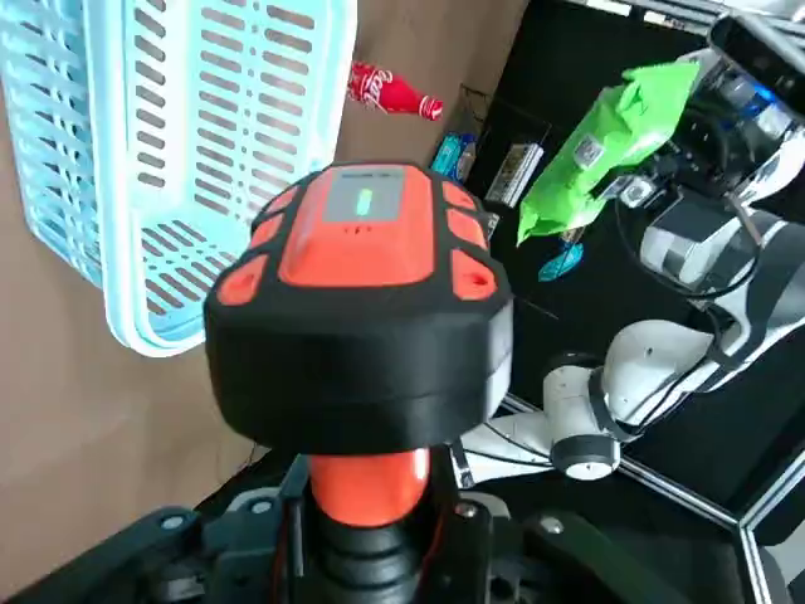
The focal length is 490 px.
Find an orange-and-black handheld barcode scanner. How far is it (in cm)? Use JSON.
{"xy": [359, 321], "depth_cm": 8.7}
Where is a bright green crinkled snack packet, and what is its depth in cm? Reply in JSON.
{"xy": [633, 118], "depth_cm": 29.5}
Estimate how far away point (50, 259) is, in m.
0.471
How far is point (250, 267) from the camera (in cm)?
10.4
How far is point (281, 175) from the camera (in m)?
0.514
